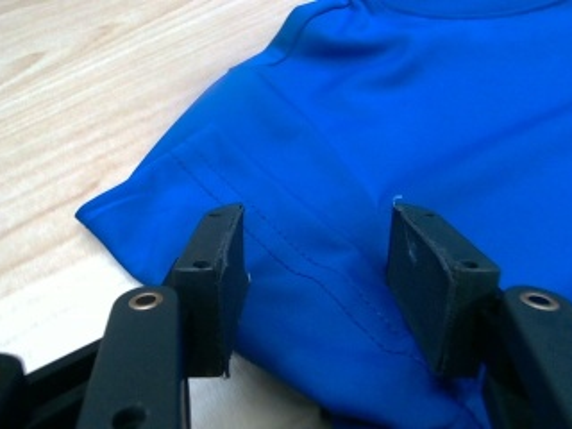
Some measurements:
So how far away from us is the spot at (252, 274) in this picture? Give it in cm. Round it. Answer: approximately 10 cm
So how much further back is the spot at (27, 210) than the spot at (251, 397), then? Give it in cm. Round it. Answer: approximately 3 cm
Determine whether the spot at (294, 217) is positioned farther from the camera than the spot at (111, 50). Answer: no
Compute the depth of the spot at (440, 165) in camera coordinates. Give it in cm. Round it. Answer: approximately 12 cm
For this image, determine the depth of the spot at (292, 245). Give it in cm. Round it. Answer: approximately 11 cm
